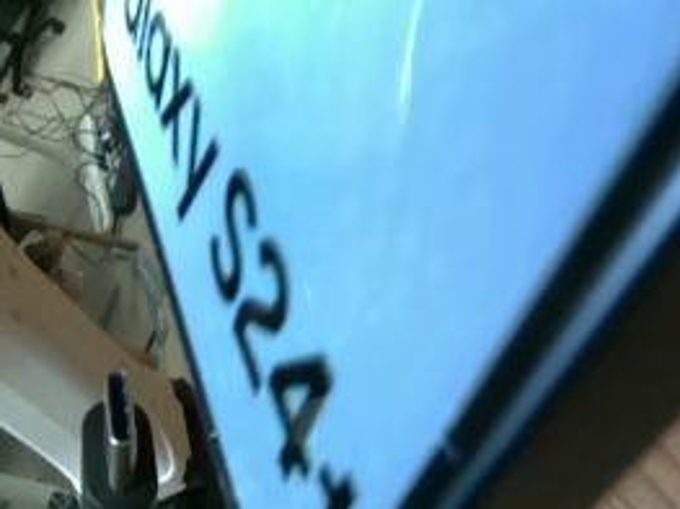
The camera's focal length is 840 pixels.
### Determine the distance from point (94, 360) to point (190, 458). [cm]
9.4

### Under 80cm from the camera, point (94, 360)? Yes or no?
Yes

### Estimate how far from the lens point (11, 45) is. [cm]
328.6

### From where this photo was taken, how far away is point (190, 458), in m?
0.445

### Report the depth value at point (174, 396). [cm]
43.8

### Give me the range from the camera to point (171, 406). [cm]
43.2

